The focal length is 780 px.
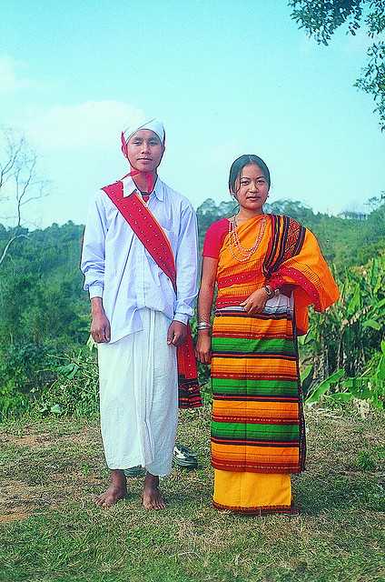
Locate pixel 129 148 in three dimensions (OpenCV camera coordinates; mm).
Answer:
(-331, -745, 4113)

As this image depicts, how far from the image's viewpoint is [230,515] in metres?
3.97

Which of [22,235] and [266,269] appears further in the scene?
[22,235]

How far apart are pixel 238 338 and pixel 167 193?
873mm

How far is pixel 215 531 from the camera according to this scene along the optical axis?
3.73m

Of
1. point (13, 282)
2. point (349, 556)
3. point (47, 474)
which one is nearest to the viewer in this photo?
point (349, 556)

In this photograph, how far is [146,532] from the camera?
372cm

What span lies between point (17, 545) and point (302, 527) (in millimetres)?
1346

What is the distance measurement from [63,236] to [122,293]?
5.56 metres

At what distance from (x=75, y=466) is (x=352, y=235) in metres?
5.66

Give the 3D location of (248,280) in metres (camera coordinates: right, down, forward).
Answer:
(0.28, -0.05, 3.98)

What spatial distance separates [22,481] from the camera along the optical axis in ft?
15.9

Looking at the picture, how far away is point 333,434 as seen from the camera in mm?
6043

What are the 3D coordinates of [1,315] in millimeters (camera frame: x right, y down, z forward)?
(-1977, 249, 8117)

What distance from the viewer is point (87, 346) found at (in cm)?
803

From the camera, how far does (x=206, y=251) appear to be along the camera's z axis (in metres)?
4.06

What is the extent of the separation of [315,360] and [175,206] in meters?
3.90

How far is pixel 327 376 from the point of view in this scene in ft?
25.0

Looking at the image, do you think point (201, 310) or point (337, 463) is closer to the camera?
point (201, 310)

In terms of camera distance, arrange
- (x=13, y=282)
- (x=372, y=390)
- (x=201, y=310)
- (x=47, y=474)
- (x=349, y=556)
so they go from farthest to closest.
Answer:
(x=13, y=282) → (x=372, y=390) → (x=47, y=474) → (x=201, y=310) → (x=349, y=556)

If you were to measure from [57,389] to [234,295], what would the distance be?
12.9ft

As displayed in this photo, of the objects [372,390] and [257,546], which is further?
[372,390]

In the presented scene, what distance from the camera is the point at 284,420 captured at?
395cm
